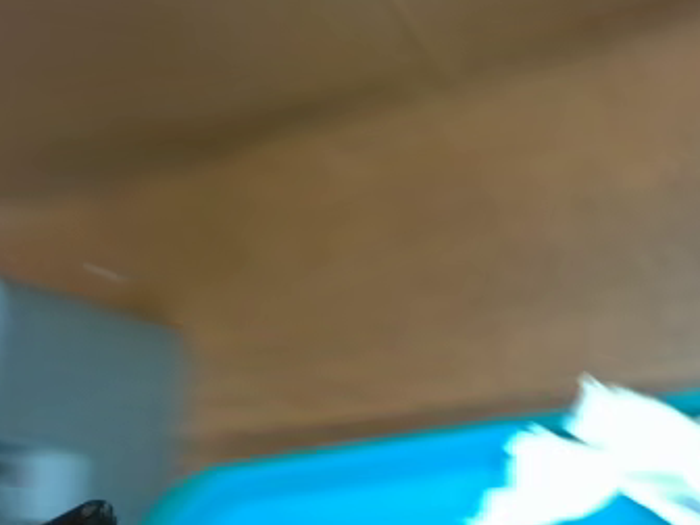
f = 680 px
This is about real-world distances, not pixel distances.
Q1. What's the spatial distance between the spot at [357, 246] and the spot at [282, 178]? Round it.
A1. It's about 7 cm.

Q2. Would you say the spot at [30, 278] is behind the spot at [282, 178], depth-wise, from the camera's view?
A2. Yes

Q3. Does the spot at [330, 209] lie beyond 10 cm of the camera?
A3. Yes

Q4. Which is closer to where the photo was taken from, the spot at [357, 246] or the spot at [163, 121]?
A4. That would be the spot at [357, 246].

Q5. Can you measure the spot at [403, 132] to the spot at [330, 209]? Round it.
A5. Just about 5 cm.

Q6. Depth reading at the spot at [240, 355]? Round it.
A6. 34 cm.

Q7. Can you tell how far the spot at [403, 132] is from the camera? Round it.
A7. Close to 34 cm.

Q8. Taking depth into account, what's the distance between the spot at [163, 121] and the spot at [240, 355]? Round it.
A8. Estimated: 14 cm.

